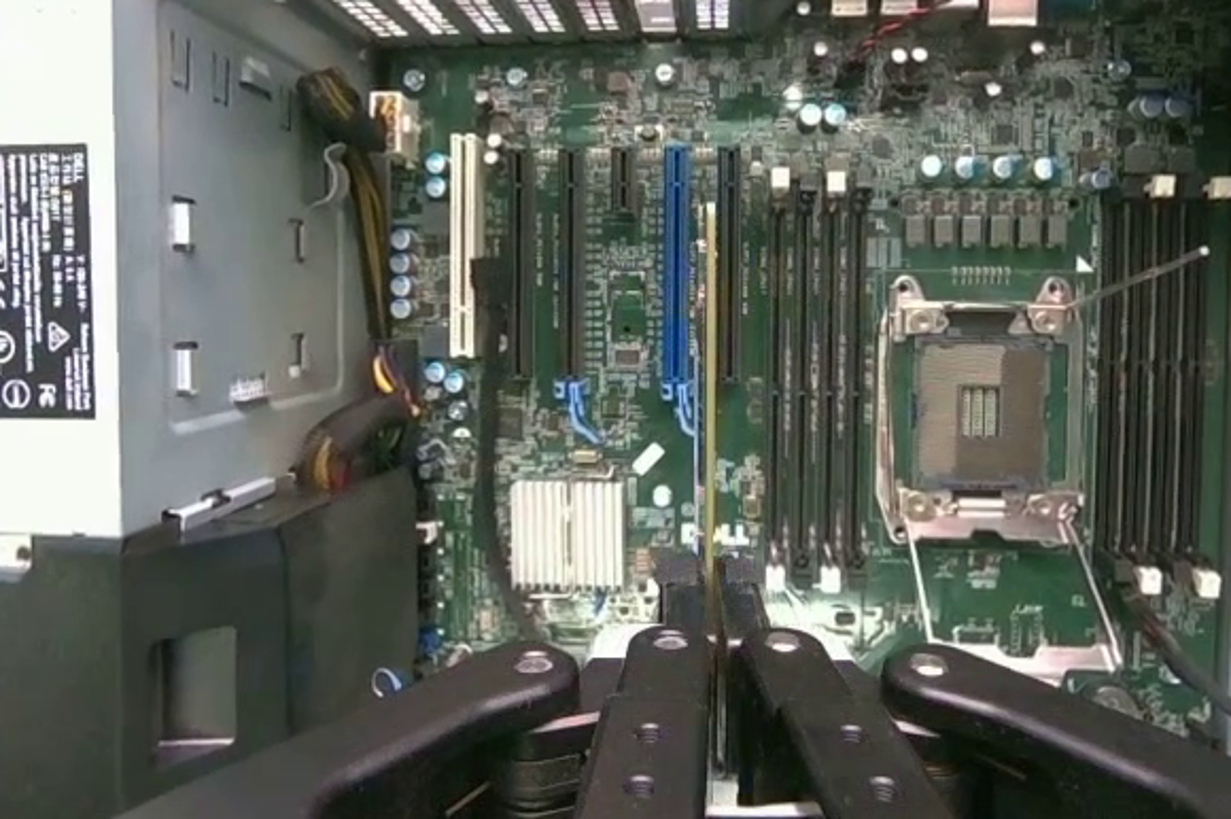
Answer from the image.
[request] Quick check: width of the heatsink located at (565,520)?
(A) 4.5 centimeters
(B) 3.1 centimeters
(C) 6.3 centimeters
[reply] A
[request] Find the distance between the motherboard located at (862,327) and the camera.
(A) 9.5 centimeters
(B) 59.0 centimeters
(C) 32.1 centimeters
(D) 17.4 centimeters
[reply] C
